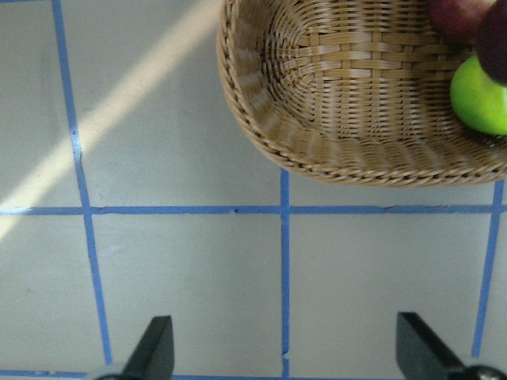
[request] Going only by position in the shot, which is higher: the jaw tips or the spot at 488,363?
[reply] In the shot, the jaw tips appear higher than the spot at 488,363.
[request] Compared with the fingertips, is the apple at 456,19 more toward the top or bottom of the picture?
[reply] The apple at 456,19 is closer to the top edge than the fingertips.
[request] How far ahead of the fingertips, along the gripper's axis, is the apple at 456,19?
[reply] I'd say 7.1 inches.
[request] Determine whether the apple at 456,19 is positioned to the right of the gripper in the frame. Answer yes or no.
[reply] yes
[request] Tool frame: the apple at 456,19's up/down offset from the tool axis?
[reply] 7.4 inches up in the wrist view.
